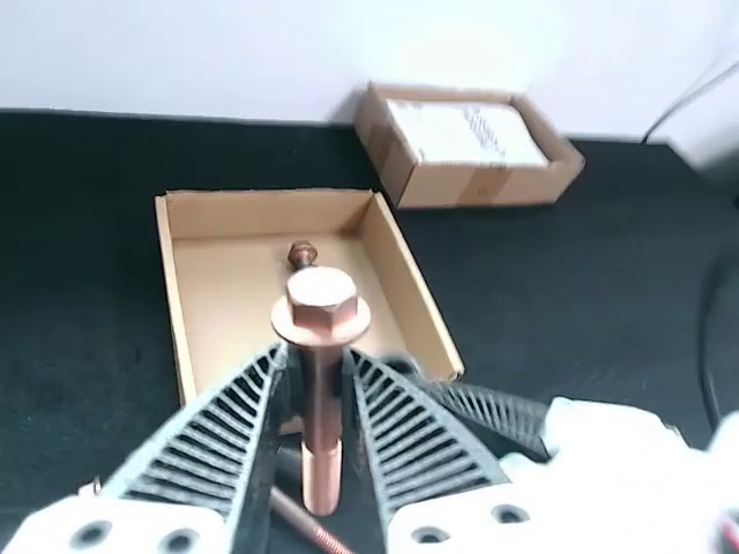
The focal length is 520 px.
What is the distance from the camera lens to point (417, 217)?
0.438m

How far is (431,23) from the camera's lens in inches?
17.06

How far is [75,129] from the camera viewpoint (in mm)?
392

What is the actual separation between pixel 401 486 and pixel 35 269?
306 mm

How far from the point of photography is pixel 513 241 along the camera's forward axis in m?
0.463

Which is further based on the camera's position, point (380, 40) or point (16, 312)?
point (380, 40)

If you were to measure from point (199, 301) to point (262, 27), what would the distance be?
22.3 cm

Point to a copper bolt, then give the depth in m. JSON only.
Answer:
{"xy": [321, 309], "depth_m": 0.106}

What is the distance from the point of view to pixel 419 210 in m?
0.446

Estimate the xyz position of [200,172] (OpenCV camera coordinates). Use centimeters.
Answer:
(-12.1, -7.4, 40.2)

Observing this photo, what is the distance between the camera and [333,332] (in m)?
0.108

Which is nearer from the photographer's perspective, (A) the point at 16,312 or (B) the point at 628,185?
(A) the point at 16,312

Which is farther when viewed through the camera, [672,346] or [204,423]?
[672,346]

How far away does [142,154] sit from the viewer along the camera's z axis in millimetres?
397

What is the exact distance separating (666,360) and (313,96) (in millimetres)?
368

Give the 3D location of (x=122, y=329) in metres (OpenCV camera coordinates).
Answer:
(-0.136, 0.035, 0.304)

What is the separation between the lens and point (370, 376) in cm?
10.9

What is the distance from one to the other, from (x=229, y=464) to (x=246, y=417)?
0.011 metres
